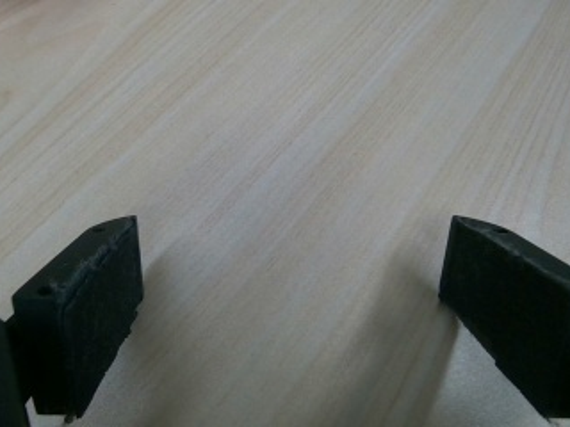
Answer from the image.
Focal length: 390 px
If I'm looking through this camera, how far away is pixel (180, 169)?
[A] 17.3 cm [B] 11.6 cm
B

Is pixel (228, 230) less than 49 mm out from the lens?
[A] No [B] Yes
A

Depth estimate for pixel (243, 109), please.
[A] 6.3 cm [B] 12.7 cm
B

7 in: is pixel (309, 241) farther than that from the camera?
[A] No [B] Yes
A

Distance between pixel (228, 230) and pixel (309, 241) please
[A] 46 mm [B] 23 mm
B

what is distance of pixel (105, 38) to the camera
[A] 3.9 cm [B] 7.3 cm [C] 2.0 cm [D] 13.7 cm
D

